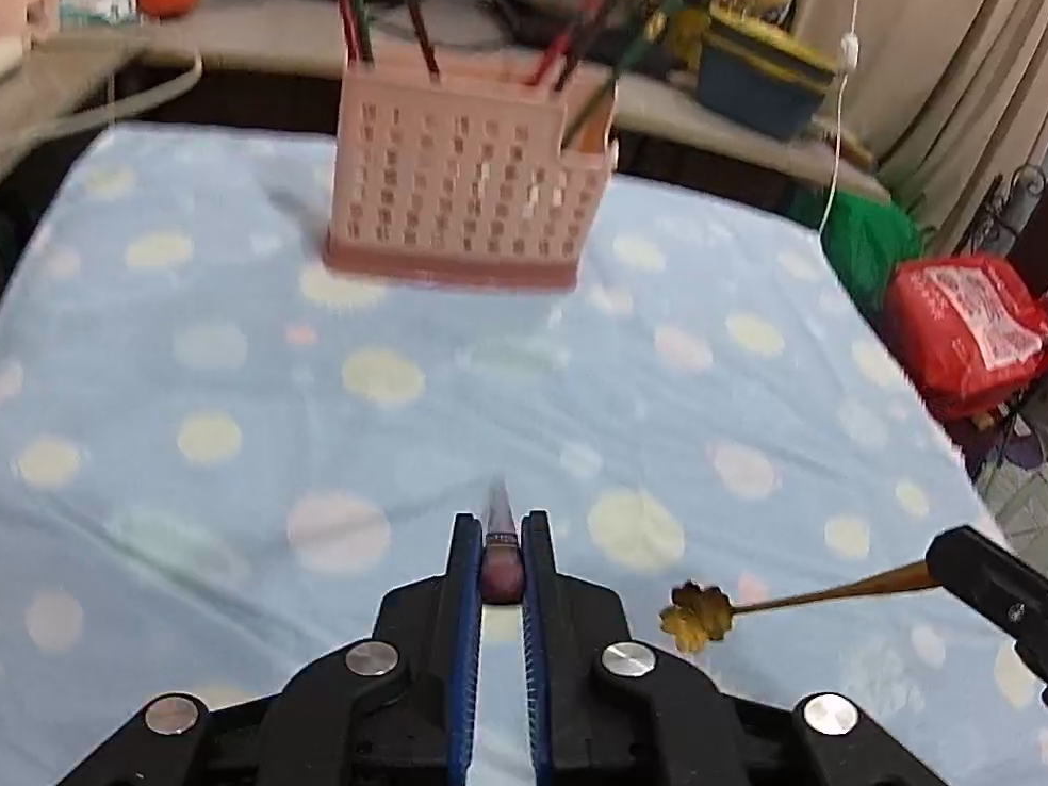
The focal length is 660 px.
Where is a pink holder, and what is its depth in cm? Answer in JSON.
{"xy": [455, 186], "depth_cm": 40.7}
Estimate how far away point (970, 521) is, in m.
0.392
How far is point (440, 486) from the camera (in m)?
0.325
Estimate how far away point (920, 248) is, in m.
1.146
